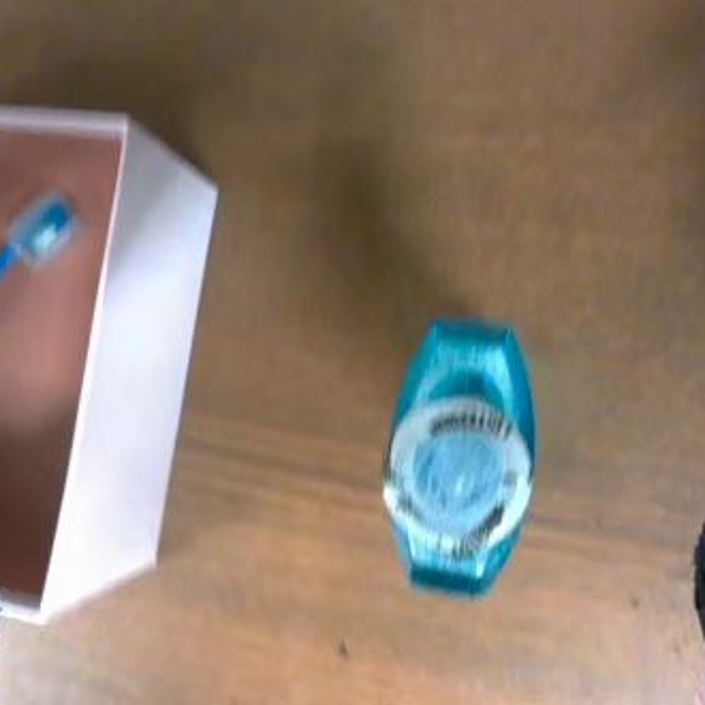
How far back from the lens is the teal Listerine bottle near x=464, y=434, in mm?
approximately 142 mm
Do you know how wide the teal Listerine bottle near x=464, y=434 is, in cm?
approximately 3 cm
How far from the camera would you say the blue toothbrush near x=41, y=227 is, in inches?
approximately 14 in
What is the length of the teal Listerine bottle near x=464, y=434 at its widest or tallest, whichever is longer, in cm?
approximately 7 cm
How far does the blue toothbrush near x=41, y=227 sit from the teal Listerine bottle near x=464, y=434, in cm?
approximately 28 cm
